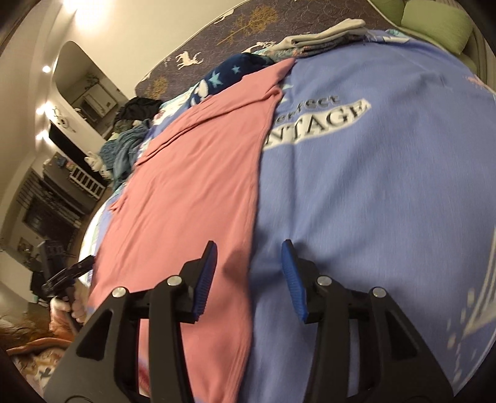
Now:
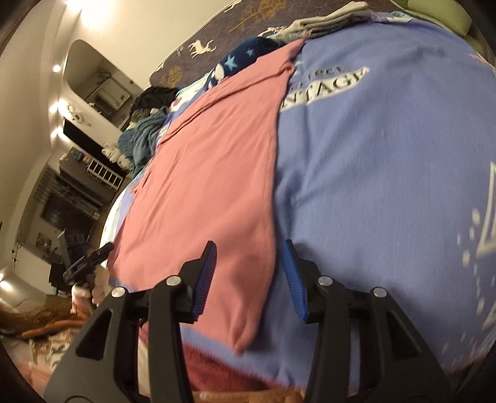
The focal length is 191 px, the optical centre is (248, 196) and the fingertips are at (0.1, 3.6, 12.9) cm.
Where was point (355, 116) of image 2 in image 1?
[352, 172]
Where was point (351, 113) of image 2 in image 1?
[347, 167]
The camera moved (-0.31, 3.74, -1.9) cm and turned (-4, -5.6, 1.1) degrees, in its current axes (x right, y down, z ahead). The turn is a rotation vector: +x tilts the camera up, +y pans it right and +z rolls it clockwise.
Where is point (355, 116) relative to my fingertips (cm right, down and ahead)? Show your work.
In image 1: (352, 172)
Lens distortion: too large to triangulate
Depth by eye ~ 13.9 cm
Right of the camera ~ 9.4 cm
Down from the camera ~ -7.0 cm
Offset = (right, down, depth) - fingertips = (9.4, -7.0, 13.9) - (0.1, 3.6, 12.9) = (9.3, -10.6, 1.0) cm
If I closed now, would that point be between the fingertips? no
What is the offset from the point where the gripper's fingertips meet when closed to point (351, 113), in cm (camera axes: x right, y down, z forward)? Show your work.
In image 1: (347, 167)
Lens distortion: too large to triangulate
Depth by eye ~ 14.3 cm
Right of the camera ~ 9.3 cm
Down from the camera ~ -7.5 cm
Offset = (right, down, depth) - fingertips = (9.3, -7.5, 14.3) - (0.1, 3.6, 12.9) = (9.2, -11.1, 1.4) cm
If I closed now, would that point be between the fingertips? no
